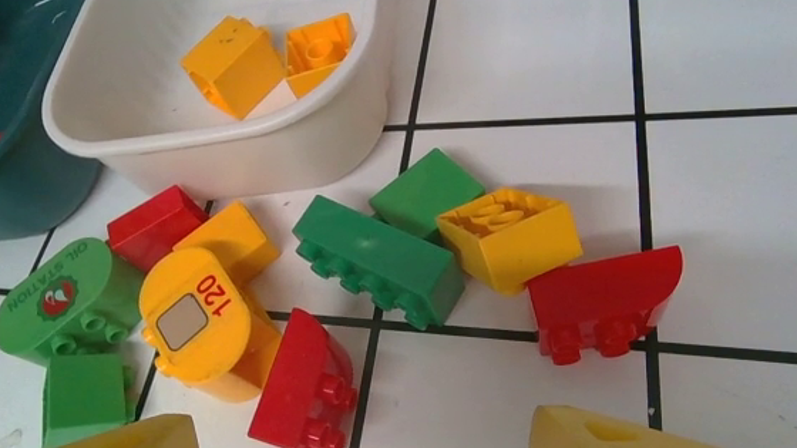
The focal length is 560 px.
(1) In which direction and by how much should the end effector translate sideways to align with the yellow brick seen at <508, 236>? Report lengths in inches.
Solution: 1.9 inches to the right
(2) left or right of the gripper, the long green brick seen at <407, 272>?
Solution: Right
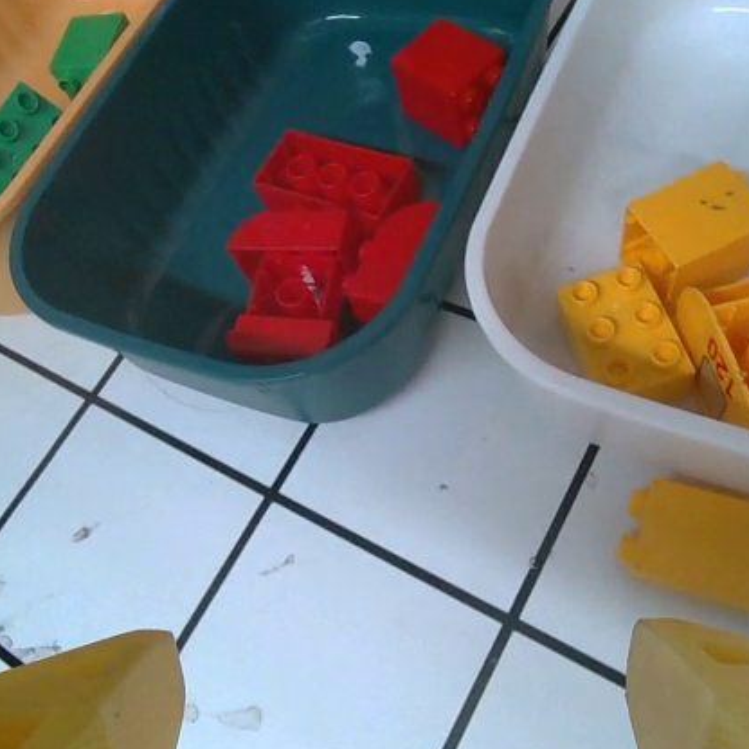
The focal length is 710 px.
(3) In which direction and by how much should the end effector translate sideways to align with the green lego seen at <90, 35>? Report lengths in inches.
Solution: 6.1 inches to the left
(4) left or right of the gripper, the white container seen at <686, 65>?
Solution: Right
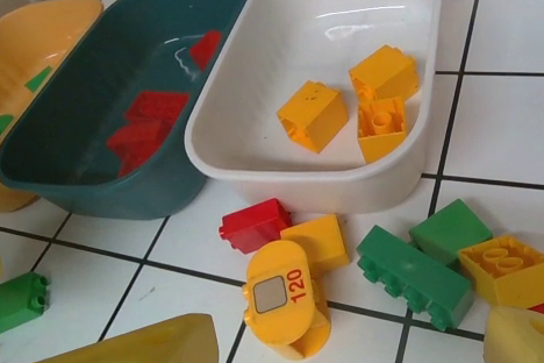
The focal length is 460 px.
(5) In which direction and by how much should the end effector translate sideways to align with the long green brick seen at <432, 289>? Report lengths in inches.
Solution: 1.8 inches to the right
(6) left or right of the gripper, the yellow brick seen at <513, 275>?
Solution: Right
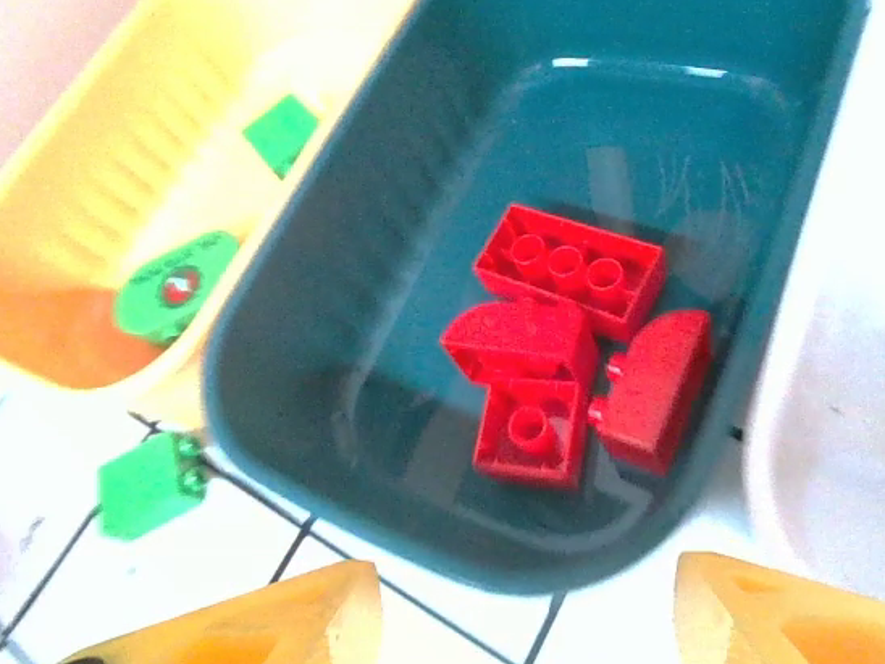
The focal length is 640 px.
(7) In which direction and by how much should the end effector translate sideways to align with the teal tray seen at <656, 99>? Report lengths in inches.
Solution: 2.4 inches to the right
